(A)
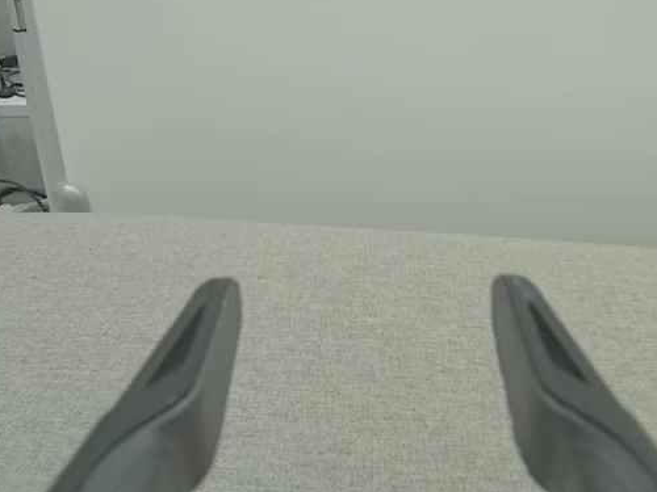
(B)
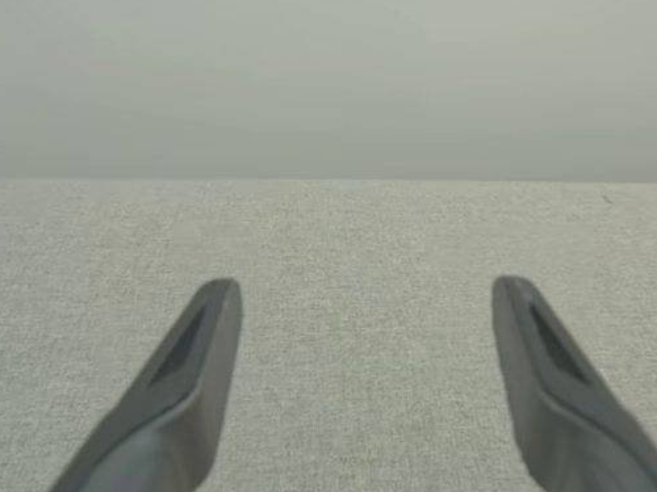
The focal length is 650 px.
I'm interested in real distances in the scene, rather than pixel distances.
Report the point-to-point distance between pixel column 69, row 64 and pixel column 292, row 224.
Estimated: 375 millimetres.

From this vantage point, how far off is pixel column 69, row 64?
That's 638 millimetres.

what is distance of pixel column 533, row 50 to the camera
About 627 millimetres.

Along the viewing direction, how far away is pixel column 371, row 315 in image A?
Its depth is about 377 millimetres.

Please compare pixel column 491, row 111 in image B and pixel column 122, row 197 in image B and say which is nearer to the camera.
It's pixel column 122, row 197 in image B.

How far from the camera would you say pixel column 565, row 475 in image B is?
Pixel column 565, row 475 in image B sits about 76 millimetres away.

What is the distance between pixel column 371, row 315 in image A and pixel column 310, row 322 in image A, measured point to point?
It comes to 36 millimetres.

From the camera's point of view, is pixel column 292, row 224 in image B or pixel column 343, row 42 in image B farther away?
Pixel column 343, row 42 in image B is deeper.

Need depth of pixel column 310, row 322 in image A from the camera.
About 370 millimetres from the camera.

